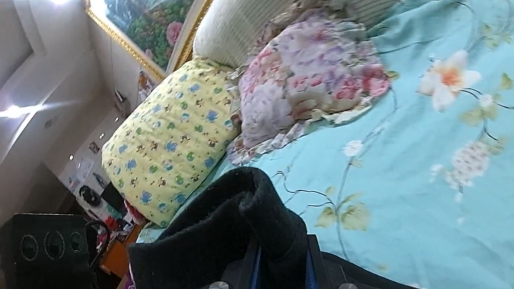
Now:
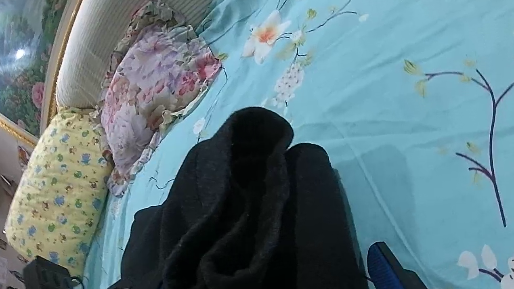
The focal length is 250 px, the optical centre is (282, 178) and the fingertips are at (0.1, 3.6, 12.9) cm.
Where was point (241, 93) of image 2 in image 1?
[411, 139]
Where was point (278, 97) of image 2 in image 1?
[454, 174]
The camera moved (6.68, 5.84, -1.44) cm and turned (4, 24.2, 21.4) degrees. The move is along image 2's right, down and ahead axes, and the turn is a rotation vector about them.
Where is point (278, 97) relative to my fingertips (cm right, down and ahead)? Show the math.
Same point in image 1: (454, 174)
Lens distortion: too large to triangulate
Estimated depth ≈ 26.2 cm
Right of the camera ≈ -0.5 cm
Down from the camera ≈ -8.9 cm
Offset = (right, down, depth) - fingertips = (-0.5, -8.9, 26.2) - (0.1, 3.6, 12.9) = (-0.6, -12.5, 13.3) cm
Between the fingers? no
